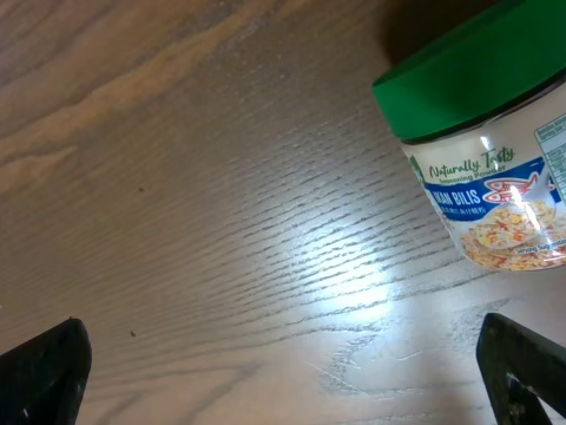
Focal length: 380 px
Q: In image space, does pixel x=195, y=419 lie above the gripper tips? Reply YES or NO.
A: NO.
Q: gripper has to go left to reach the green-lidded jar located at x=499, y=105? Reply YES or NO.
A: NO
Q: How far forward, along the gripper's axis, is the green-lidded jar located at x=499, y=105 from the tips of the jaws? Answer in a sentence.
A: The fingertips would come level with the green-lidded jar located at x=499, y=105 after a forward move of 43 millimeters.
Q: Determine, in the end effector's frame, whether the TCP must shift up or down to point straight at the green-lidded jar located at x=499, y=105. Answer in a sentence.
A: For pointing at the green-lidded jar located at x=499, y=105, the required vertical shift in the gripper frame is up.
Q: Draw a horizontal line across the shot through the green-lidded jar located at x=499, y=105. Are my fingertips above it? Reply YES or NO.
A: NO.
